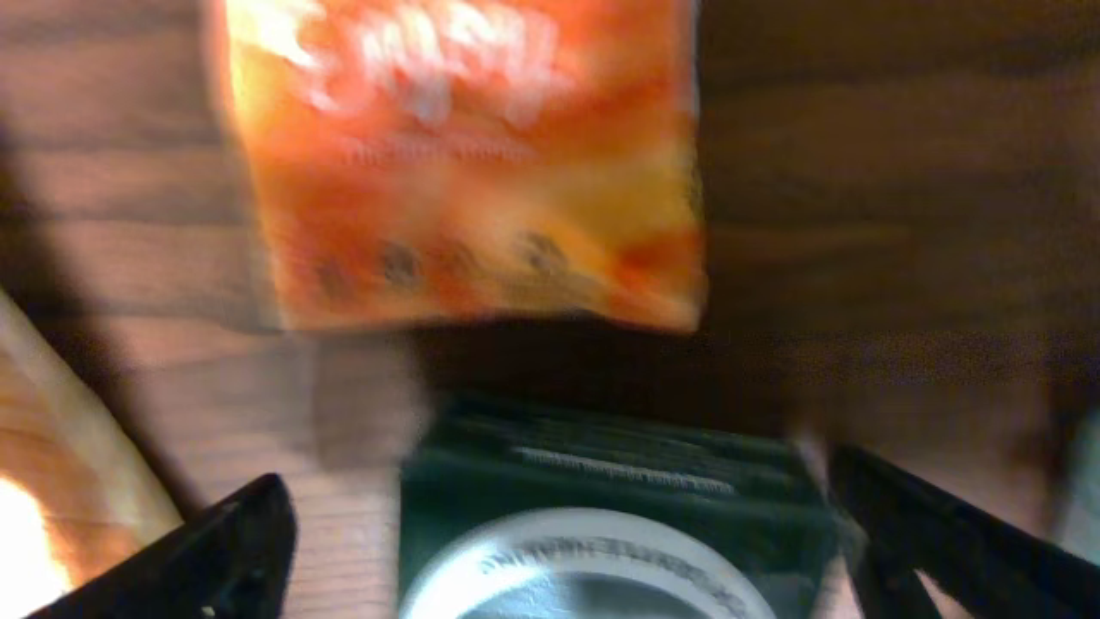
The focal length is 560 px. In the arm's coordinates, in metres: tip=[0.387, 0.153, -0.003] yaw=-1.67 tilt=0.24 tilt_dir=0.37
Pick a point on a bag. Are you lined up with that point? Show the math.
Bag: at (464, 129)
Going straight down, the gripper lands at: (543, 511)
Gap right in the picture ≈ -0.006 m
Gap up in the picture ≈ 0.060 m
Picture right, in the arm's axes = (cos(yaw), sin(yaw)) = (cos(-1.67), sin(-1.67)) = (-0.099, -0.995)
Picture up, in the arm's axes = (-sin(yaw), cos(yaw)) = (0.995, -0.099)
Move = gap right × picture right + gap up × picture up = -0.006 × (-0.099, -0.995) + 0.060 × (0.995, -0.099) = (0.060, 0.000) m
New position = tip + move = (0.387, 0.153) + (0.060, 0.000) = (0.447, 0.153) m
Length of the move = √(0.060² + 0.000²) = 0.060 m
Lined up (within 0.02 m)? 0.060 ≥ 0.02, so no
